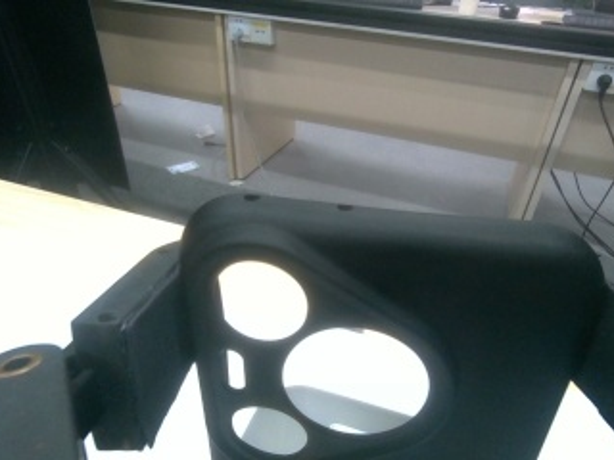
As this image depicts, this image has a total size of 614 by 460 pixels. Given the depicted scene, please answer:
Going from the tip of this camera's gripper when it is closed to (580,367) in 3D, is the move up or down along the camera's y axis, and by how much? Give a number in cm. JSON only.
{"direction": "down", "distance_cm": 2.1}

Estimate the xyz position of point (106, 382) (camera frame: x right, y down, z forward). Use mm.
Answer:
(-33, 25, 70)

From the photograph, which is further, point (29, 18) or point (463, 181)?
point (463, 181)

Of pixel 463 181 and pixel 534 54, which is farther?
pixel 463 181

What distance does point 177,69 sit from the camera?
1711mm

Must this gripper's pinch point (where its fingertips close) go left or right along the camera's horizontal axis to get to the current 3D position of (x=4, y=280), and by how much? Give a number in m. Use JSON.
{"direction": "left", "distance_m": 0.275}

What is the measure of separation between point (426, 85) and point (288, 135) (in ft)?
3.110

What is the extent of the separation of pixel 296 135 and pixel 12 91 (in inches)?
51.36

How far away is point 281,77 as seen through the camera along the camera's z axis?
1568 mm

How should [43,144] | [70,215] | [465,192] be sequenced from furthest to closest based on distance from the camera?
[465,192] → [43,144] → [70,215]

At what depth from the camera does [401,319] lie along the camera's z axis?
77 millimetres

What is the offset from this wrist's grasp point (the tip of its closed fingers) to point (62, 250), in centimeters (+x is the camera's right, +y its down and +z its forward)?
(-24.8, 1.3, 29.9)

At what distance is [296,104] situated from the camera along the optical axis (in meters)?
1.611

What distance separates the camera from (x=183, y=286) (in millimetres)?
85

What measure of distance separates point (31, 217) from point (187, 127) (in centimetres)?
199.6

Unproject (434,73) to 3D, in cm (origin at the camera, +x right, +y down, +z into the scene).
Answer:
(42.8, -52.3, 136.9)

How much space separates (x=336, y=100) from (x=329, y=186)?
0.430 metres

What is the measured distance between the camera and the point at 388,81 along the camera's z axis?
4.721 feet

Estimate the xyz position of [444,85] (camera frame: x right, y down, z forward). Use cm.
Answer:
(46.3, -48.8, 137.8)

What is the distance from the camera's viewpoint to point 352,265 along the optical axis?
76 millimetres

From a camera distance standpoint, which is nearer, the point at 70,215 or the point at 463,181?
the point at 70,215

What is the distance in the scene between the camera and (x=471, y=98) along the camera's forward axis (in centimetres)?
137.0

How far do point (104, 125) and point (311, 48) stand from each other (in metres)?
0.739

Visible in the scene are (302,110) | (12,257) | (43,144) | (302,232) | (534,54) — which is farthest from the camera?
(302,110)

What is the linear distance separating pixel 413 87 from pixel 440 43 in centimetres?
16.5

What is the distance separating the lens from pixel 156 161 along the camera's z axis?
6.655ft

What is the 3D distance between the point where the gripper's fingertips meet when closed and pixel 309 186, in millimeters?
1755
